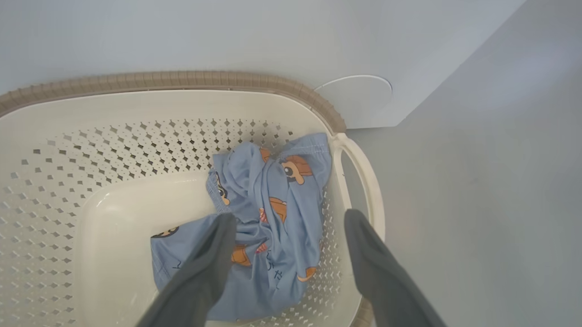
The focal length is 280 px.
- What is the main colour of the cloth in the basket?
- The cloth is mainly light blue.
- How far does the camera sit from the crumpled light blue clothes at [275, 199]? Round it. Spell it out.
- nine inches
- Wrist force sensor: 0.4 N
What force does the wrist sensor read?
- The wrist force sensor reads 0.4 N.
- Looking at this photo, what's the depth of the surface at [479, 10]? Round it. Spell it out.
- eight inches
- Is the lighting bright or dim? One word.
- Dim
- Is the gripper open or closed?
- The gripper is open.
